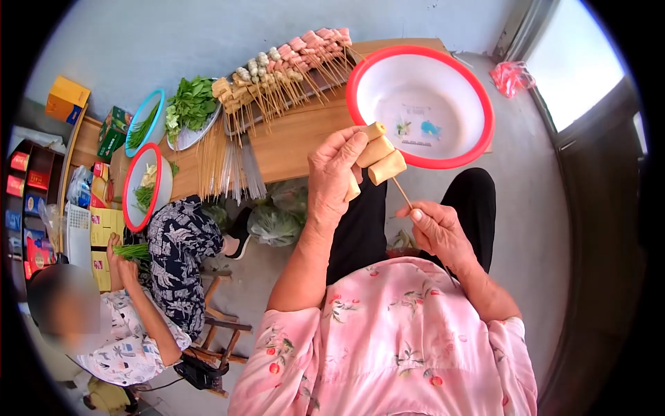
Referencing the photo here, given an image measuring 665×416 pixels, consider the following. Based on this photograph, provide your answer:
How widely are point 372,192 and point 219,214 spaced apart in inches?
30.89

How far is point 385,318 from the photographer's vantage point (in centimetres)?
24.5

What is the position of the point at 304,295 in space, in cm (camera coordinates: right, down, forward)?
(-3.6, 13.2, 29.8)

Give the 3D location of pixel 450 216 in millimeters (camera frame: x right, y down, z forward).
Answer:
(160, 13, 246)

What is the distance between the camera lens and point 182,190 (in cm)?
67.8

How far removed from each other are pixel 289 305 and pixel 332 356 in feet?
0.391

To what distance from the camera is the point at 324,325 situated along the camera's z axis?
266mm

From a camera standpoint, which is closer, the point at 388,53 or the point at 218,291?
the point at 388,53

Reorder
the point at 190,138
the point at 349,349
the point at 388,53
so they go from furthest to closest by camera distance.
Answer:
the point at 190,138 > the point at 388,53 > the point at 349,349

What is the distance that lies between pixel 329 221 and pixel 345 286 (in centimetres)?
12.2

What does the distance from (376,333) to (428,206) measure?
6.91 inches

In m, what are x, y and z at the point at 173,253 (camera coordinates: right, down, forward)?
(-0.460, 0.137, 0.499)

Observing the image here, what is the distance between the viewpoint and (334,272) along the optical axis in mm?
363

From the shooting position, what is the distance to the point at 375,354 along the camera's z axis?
19.2 cm

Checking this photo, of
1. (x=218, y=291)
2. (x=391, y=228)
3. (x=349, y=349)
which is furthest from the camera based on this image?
(x=218, y=291)

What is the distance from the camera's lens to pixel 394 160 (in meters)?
0.257

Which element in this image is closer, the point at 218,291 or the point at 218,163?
the point at 218,163

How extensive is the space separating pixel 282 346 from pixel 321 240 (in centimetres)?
15.2

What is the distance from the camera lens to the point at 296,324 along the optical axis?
0.262m

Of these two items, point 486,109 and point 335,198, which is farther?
point 486,109

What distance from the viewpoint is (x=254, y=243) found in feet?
2.926

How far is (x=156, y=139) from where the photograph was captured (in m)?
0.719

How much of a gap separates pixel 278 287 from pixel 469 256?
0.285 metres
